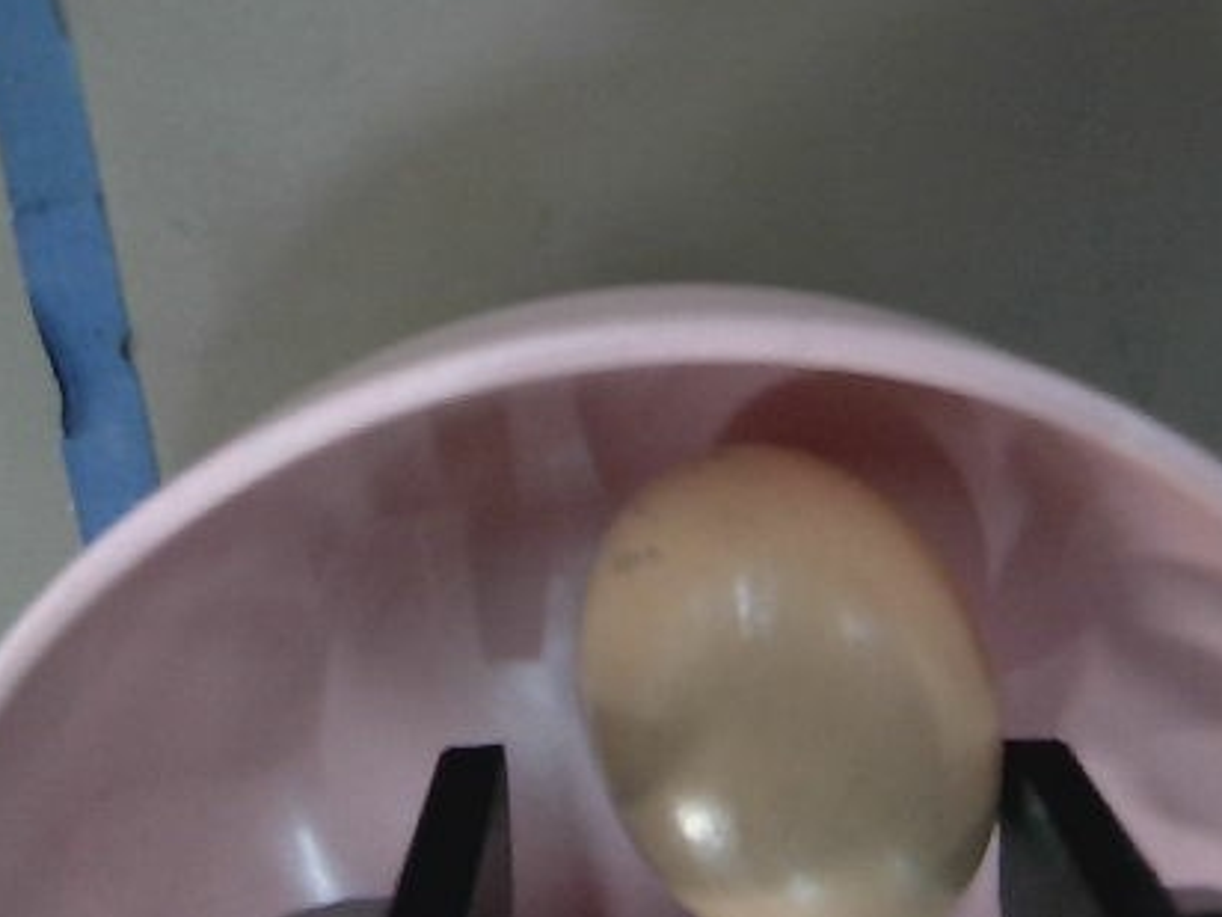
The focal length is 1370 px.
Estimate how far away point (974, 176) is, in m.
0.15
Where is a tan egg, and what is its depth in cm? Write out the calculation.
Pixel: (790, 704)
Opposite edges: (606, 782), (972, 635)
Size in pixels = √((972 − 606)² + (782 − 635)²) = 394 px
True size ≈ 3.9 cm
Depth = focal length × true size ÷ size in pixels = 1370 × 3.9 ÷ 394 = 13.6 cm
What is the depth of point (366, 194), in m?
0.15
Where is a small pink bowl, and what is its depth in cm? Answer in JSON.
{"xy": [191, 752], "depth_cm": 14.1}
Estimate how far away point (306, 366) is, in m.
0.15
